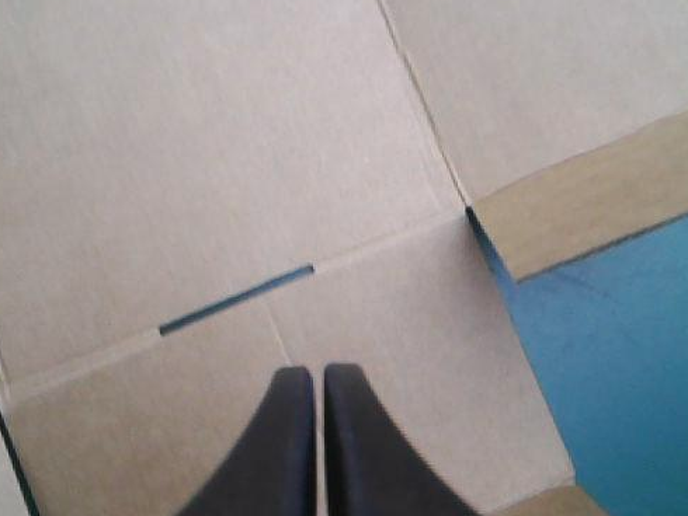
What distance is the surface at (x=400, y=400) from the camera at?
A) 0.256 m
B) 0.533 m
C) 0.059 m
D) 0.123 m
A

Checking: how far is the surface at (x=320, y=83) from my camera right now?
A) 0.141 m
B) 0.262 m
C) 0.075 m
B

Is the surface at (x=237, y=154) less than 0.39 m from the camera?
A) Yes
B) No
A

Give the 3D distance separating the surface at (x=400, y=400) and the surface at (x=117, y=509).
A) 0.107 m
B) 0.203 m
A

What is the direct line distance between the surface at (x=455, y=370) and the surface at (x=237, y=154)?
A) 0.114 m
B) 0.192 m
A

